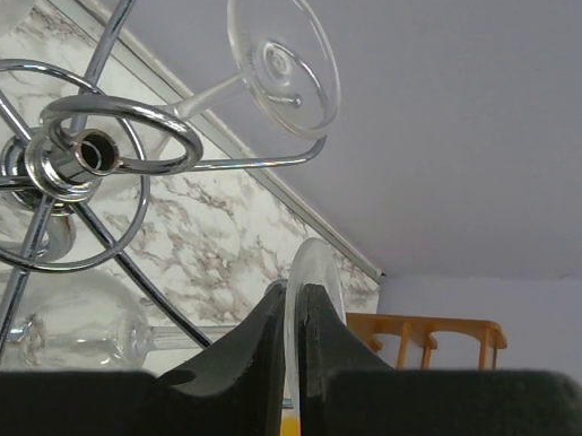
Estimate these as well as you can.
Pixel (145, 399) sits 3.3 cm from the camera.
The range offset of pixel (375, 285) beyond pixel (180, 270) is 46.4 cm.
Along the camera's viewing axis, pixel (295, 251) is 76.7 cm out.
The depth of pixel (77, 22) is 47.9 cm.
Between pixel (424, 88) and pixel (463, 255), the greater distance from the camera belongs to pixel (463, 255).
